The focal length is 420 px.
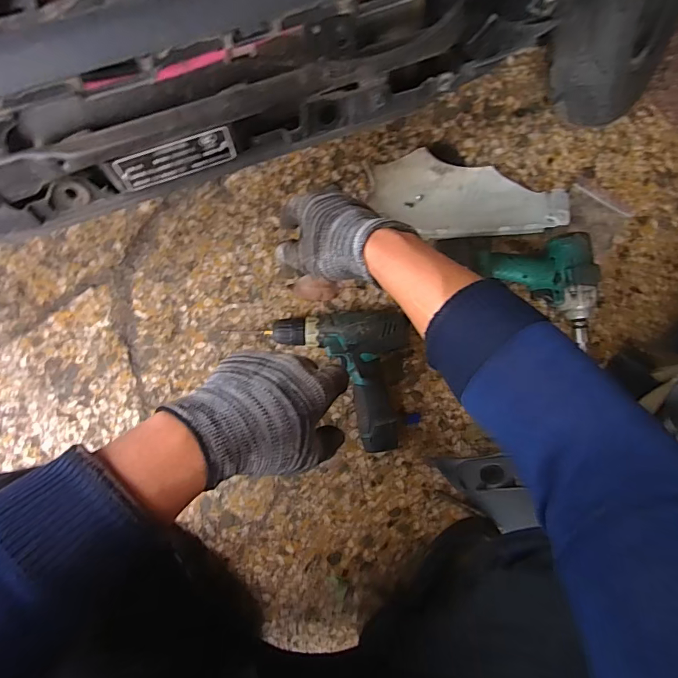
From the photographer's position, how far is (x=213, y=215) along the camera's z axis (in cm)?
64.3

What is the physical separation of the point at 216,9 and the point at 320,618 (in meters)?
0.70

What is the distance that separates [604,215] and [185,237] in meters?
0.65

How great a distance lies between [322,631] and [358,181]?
2.224ft

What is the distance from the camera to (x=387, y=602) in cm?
61.0

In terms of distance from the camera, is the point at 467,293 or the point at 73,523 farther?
the point at 467,293

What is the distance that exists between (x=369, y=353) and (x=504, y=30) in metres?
0.39

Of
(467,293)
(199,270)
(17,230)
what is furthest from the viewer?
(199,270)

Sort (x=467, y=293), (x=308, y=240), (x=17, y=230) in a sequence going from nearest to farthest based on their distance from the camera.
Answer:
(x=467, y=293) → (x=308, y=240) → (x=17, y=230)

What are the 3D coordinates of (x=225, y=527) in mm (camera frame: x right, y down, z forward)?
(-167, 279, 605)

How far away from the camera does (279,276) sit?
25.25 inches

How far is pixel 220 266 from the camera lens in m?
0.64

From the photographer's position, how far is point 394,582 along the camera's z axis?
2.012 feet

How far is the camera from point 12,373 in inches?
23.83

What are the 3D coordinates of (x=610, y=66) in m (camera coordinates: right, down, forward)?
(0.294, -0.294, 0.471)

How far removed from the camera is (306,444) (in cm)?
28.2

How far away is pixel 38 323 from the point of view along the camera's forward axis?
616mm

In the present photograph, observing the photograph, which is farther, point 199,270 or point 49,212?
point 199,270

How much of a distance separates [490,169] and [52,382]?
2.361 feet

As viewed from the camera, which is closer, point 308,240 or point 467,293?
point 467,293

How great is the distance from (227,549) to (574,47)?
0.76 metres

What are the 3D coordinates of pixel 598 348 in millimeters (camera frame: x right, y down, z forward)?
(413, 16, 671)

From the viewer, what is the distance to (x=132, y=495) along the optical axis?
218mm
